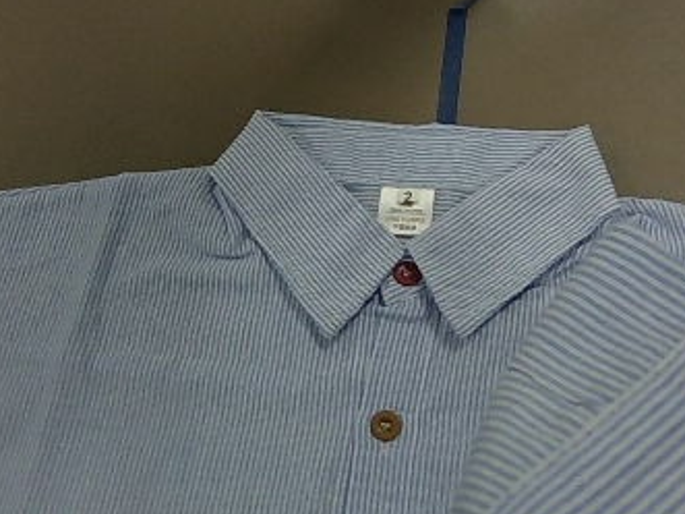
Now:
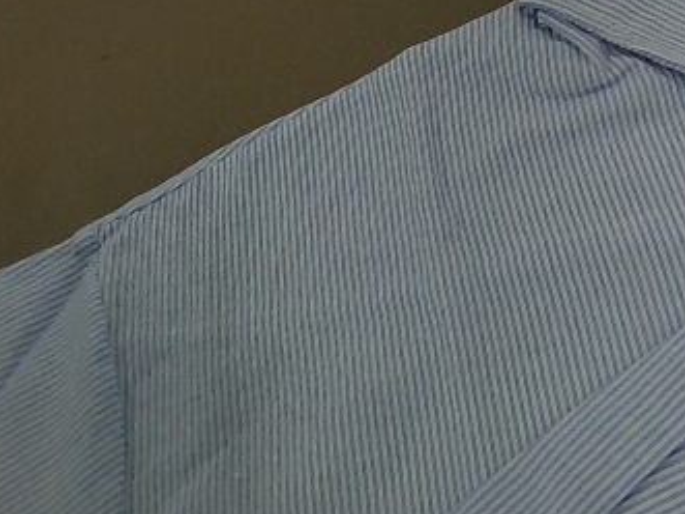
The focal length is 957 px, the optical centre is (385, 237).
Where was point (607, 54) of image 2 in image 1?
[243, 236]
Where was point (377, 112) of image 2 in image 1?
[84, 214]
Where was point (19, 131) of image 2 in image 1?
out of view
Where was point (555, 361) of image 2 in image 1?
[106, 439]
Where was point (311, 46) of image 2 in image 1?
[67, 140]
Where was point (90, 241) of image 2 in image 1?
out of view
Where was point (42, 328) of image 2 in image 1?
out of view
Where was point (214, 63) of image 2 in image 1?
out of view
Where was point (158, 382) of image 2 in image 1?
out of view
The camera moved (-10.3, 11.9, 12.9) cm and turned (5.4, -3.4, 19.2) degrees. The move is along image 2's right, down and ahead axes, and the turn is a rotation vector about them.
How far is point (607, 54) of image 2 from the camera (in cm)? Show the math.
Match in image 1: (243, 236)
Lens distortion: small
Corrected for the turn = (243, 236) rotated by (-5.4, 3.4, -19.2) degrees = (321, 362)
Disparity in y = 362 - 54 = 308 px
Pixels from centre = 362 - 237 = 125 px
Depth = (focal length * move down - pixels from centre * move ahead) / disparity = (957 * 11.9 - 125 * 12.9) / 308 = (11388.3 - 1612.5) / 308 = 9775.8 / 308 = 31.7 cm
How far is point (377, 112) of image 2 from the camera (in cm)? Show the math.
Match in image 1: (84, 214)
Lens distortion: small
Corrected for the turn = (84, 214) rotated by (-5.4, 3.4, -19.2) degrees = (166, 392)
Disparity in y = 392 - 112 = 280 px
Pixels from centre = 392 - 237 = 155 px
Depth = (focal length * move down - pixels from centre * move ahead) / disparity = (957 * 11.9 - 155 * 12.9) / 280 = (11388.3 - 1999.5) / 280 = 9388.8 / 280 = 33.5 cm
